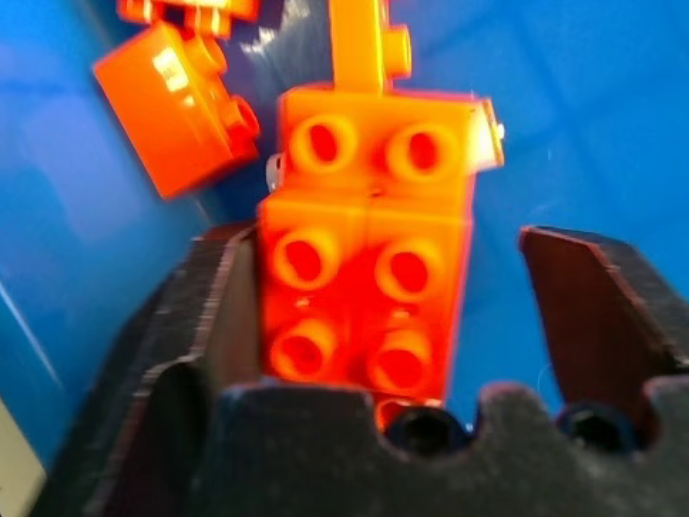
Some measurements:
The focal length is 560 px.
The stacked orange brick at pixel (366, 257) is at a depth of 9.4 centimeters.
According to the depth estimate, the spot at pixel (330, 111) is 9.6 centimeters from the camera.
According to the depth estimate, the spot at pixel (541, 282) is 10.9 centimeters from the camera.
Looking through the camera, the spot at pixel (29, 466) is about 15.2 centimeters away.
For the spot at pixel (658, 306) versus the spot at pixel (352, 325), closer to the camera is the spot at pixel (658, 306).
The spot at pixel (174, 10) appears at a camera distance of 11.2 centimeters.
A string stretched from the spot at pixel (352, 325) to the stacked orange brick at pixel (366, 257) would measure 1.3 centimeters.
